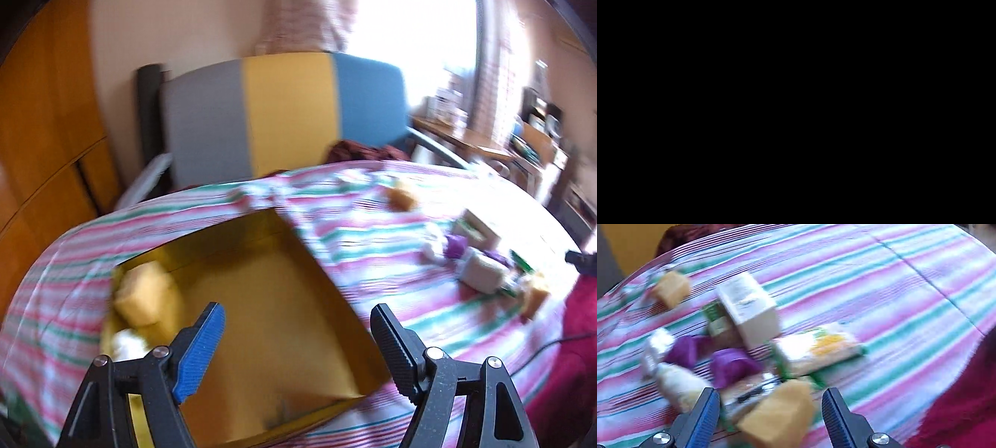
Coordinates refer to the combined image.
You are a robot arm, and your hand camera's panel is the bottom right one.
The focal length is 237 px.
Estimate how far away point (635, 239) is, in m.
0.828
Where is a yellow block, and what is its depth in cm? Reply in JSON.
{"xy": [775, 418], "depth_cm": 18.0}
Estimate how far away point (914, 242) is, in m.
0.395
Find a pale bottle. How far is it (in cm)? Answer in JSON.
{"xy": [679, 387], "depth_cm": 22.2}
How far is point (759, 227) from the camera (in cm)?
51.5
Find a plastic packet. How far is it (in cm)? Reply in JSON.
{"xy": [818, 353], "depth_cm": 24.1}
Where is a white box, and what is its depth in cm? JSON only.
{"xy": [748, 310], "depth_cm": 28.5}
